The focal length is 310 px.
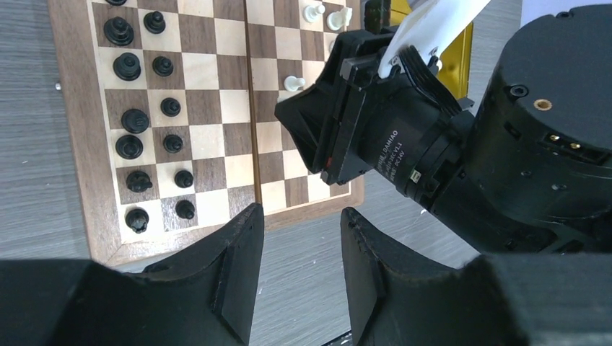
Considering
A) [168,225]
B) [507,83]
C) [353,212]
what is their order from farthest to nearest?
[168,225] → [353,212] → [507,83]

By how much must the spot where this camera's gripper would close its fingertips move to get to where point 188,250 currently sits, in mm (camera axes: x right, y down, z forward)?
(-32, 4, -59)

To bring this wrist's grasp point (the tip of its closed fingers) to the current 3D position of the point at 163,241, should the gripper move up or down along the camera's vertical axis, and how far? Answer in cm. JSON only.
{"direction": "down", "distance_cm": 4.1}

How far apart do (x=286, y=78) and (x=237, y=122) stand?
0.069 metres

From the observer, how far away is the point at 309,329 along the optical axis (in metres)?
0.416

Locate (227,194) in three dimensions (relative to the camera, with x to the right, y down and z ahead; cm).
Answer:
(-7.5, 1.9, 30.0)

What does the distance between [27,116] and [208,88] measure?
0.135 m

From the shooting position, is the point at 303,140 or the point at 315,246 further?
the point at 315,246

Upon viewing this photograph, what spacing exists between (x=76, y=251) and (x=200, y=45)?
205 mm

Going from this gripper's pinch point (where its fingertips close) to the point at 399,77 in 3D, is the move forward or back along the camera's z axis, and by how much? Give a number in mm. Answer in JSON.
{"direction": "forward", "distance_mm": 25}

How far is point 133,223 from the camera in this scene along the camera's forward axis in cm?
24.2

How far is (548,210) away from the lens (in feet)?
0.369

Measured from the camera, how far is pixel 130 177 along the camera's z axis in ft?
0.811

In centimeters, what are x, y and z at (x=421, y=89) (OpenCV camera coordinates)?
(6.4, -4.8, 17.2)

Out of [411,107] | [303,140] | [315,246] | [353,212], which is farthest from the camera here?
[315,246]

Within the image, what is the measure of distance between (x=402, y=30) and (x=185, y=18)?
0.192 metres

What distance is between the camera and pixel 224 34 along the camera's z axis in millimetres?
277

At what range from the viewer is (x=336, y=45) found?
0.568 ft

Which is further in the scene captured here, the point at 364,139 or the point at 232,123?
the point at 232,123

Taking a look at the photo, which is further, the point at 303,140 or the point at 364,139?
the point at 303,140

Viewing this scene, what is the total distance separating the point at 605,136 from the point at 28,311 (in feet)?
0.386

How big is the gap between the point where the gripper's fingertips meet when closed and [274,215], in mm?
185

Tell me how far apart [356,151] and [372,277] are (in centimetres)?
13.0

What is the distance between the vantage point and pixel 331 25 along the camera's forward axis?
1.093ft

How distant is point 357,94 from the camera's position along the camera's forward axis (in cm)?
16.7

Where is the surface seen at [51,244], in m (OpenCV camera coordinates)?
(-0.207, 0.056, 0.250)

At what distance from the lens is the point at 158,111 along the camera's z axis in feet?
0.845
